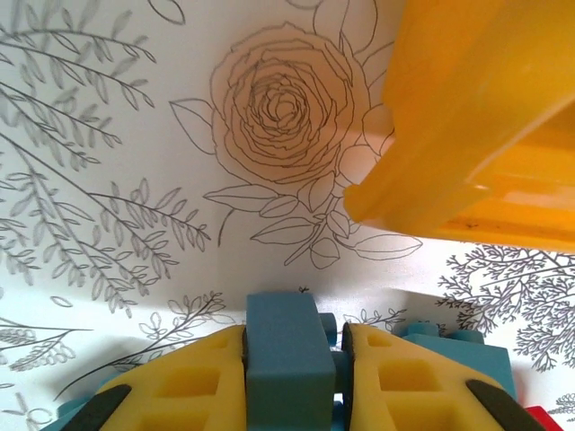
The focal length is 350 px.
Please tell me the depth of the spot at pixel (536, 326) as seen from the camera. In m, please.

Its depth is about 0.118 m.

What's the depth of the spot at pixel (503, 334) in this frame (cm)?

Approximately 11.8 cm.

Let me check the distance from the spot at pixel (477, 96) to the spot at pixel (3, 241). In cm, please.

~11.4 cm

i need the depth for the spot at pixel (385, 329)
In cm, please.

I'd estimate 11.3 cm.

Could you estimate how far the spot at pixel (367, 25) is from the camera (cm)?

Estimated at 8.5 cm.

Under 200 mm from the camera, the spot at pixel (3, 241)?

Yes

